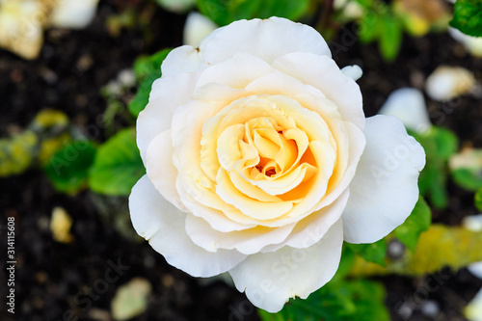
camera to the rose in full bloom at (268, 162) distance pls
Reply in plain English.
Answer: I'd say 0.25 m.
Checking: how far is the outer white petal at (263, 40) from the rose in full bloom at (268, 162)? Reply in plain English.
Answer: About 0.04 m apart.
How much distance separates the camera from the outer white petal at (263, 40)? Reply in plain English.
Answer: Looks like 0.25 m.
Which is farther out, point (385, 200) or point (238, 5)? Reply in plain English.
Answer: I think point (238, 5).
Now find how far point (238, 5) is from the green leaf at (146, 78). Reply in plain English.
Answer: They're about 0.05 m apart.
In terms of depth, which comes first from the camera: the green leaf at (146, 78) or point (262, 159)? Reply in plain English.
Answer: I'd say point (262, 159).
Could you estimate how far point (170, 168) is from the camera? Reply in plain English.
Answer: It's about 0.24 m away.
